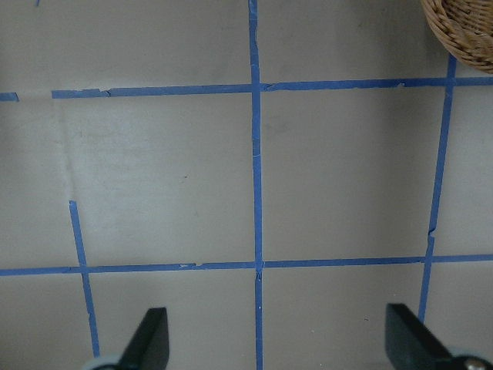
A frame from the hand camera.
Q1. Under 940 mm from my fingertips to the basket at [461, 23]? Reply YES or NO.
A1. YES

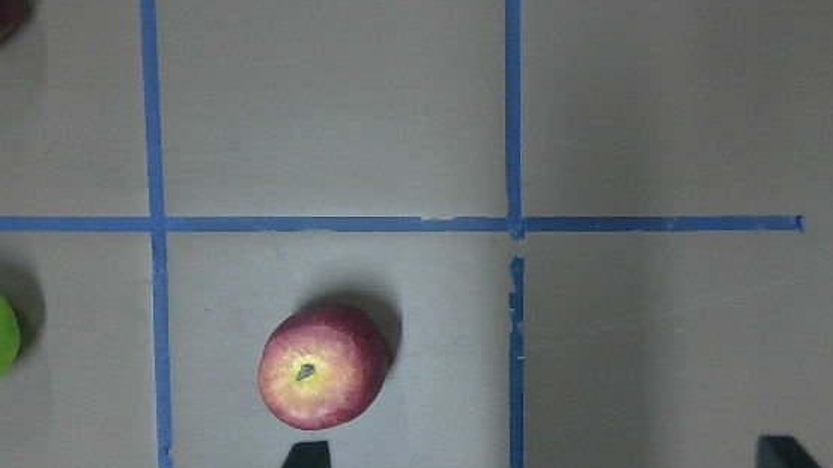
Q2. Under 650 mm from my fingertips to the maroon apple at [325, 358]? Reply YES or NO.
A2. YES

